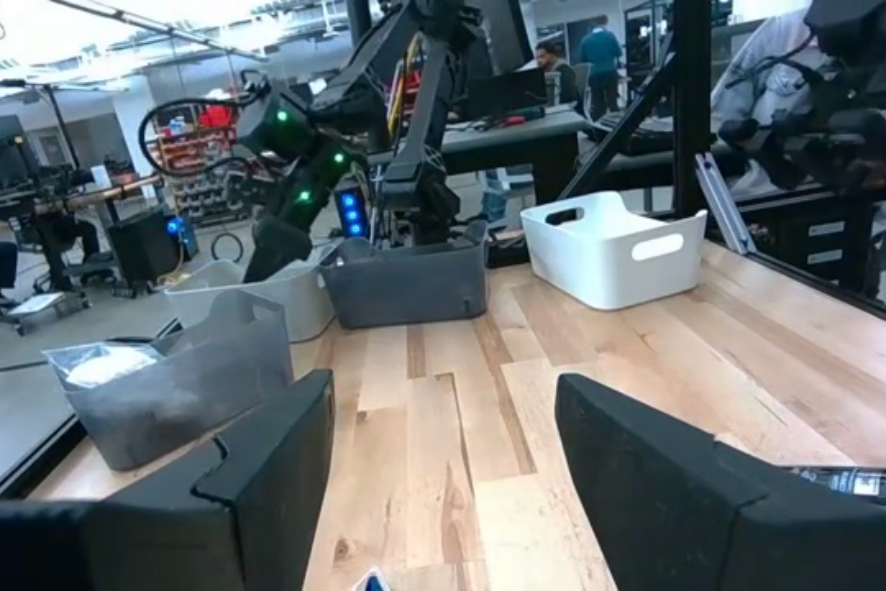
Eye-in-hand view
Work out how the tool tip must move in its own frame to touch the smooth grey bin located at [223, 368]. Left: 149 mm / down: 139 mm / forward: 279 mm
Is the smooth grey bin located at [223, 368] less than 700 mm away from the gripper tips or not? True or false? True
